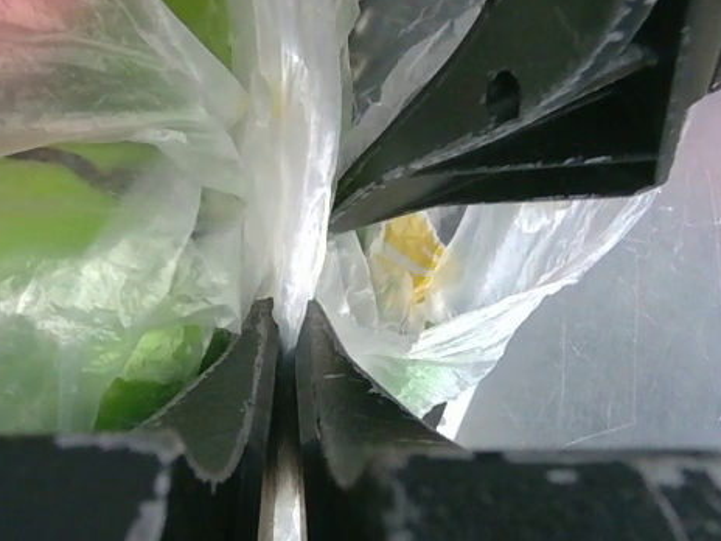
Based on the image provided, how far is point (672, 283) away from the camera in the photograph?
1.241ft

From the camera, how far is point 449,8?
0.253m

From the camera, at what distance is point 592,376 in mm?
333

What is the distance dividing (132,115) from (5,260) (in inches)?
1.83

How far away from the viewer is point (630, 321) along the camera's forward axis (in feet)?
1.155

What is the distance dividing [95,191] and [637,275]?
286 mm

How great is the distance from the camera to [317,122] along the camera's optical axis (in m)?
0.137

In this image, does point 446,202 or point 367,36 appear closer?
point 446,202

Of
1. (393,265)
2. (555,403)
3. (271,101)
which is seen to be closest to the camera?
(271,101)

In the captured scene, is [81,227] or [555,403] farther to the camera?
[555,403]

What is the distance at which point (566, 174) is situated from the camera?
0.501 ft

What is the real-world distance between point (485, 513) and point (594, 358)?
319mm

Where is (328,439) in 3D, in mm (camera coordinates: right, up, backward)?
(-4, -19, -77)

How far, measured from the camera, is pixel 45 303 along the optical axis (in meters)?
0.149

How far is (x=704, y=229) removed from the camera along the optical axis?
401 mm

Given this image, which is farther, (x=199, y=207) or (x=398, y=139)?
(x=199, y=207)

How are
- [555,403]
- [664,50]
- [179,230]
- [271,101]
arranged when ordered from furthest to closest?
[555,403], [179,230], [271,101], [664,50]

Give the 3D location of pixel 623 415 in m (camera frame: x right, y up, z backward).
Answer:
(0.130, -0.072, -0.352)

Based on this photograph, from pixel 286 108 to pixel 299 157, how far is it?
0.011m

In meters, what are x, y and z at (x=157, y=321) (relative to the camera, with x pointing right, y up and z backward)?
(-0.048, -0.012, -0.155)

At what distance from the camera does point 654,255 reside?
1.201 ft

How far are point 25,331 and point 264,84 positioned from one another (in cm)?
7.9

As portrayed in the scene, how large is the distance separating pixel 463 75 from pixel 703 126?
1.101 feet
